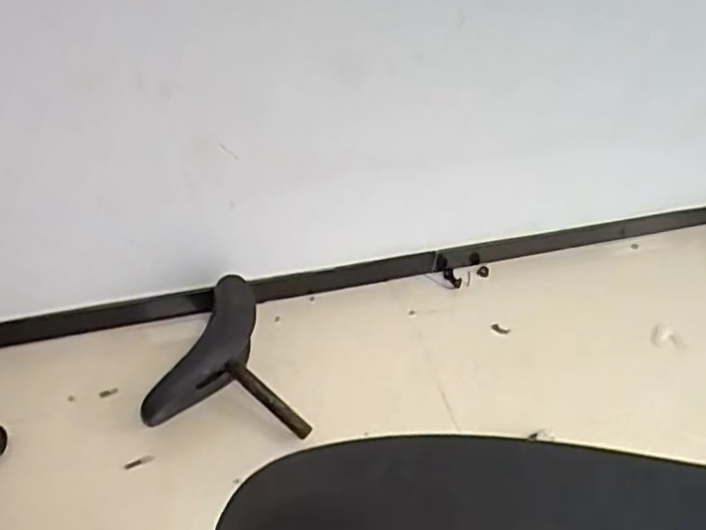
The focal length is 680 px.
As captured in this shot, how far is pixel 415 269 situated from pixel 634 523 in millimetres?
955

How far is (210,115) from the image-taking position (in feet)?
2.632

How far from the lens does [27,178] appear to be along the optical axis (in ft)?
2.798

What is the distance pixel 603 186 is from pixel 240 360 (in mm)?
673

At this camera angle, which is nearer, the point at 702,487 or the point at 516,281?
the point at 702,487

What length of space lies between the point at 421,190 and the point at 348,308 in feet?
0.775

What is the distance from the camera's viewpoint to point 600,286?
1.179m

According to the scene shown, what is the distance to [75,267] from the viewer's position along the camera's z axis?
91.1cm

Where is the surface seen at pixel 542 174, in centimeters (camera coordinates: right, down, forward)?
(29.7, -14.2, 104.9)

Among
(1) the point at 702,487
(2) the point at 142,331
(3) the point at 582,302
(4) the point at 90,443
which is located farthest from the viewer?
(3) the point at 582,302

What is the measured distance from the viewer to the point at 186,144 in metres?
0.807

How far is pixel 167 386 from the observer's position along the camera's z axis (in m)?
0.842

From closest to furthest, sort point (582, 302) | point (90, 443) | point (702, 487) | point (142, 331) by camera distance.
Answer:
point (702, 487) → point (90, 443) → point (142, 331) → point (582, 302)

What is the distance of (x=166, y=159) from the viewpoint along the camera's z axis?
2.695 feet

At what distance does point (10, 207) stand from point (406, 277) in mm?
583

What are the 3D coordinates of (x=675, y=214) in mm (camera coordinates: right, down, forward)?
(608, -95, 1248)

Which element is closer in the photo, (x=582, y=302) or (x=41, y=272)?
(x=41, y=272)

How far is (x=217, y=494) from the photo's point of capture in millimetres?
822

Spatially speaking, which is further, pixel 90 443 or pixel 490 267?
pixel 490 267

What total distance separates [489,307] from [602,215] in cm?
27.2

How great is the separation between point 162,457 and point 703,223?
104.7 centimetres

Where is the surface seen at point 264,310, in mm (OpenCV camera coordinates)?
(-135, 69, 1040)

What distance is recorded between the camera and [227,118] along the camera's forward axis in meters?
0.828
